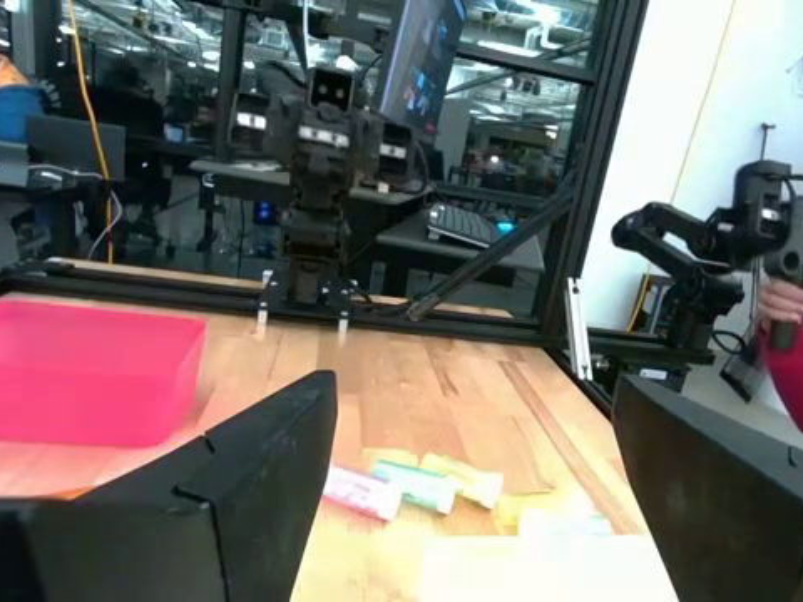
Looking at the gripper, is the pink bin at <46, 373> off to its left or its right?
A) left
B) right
A
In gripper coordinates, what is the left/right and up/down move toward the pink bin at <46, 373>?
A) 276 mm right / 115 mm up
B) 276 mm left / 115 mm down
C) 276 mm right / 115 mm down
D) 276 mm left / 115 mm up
B
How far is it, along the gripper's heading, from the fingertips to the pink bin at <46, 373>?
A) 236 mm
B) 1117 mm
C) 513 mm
A
